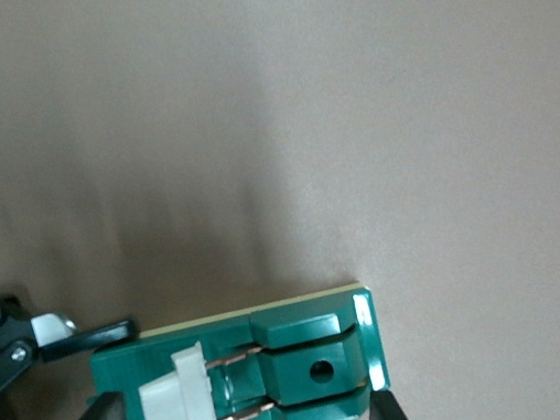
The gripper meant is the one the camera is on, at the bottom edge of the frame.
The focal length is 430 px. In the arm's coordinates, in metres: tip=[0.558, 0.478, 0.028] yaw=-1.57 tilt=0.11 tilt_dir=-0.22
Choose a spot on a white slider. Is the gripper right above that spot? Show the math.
White slider: at (181, 401)
Going straight down, the gripper lands at: (245, 407)
Error right in the picture ≈ -0.023 m
Error up in the picture ≈ 0.007 m
Picture right, in the arm's axes = (cos(yaw), sin(yaw)) = (cos(-1.57), sin(-1.57)) = (0.001, -1.000)
Picture up, in the arm's axes = (-sin(yaw), cos(yaw)) = (1.000, 0.001)
Move = error right × picture right + error up × picture up = -0.023 × (0.001, -1.000) + 0.007 × (1.000, 0.001) = (0.007, 0.023) m
Target = tip + move = (0.558, 0.478) + (0.007, 0.023) = (0.565, 0.501) m
Length of the move = √(0.007² + 0.023²) = 0.024 m
Lined up (within 0.02 m)? 0.024 ≥ 0.02, so no
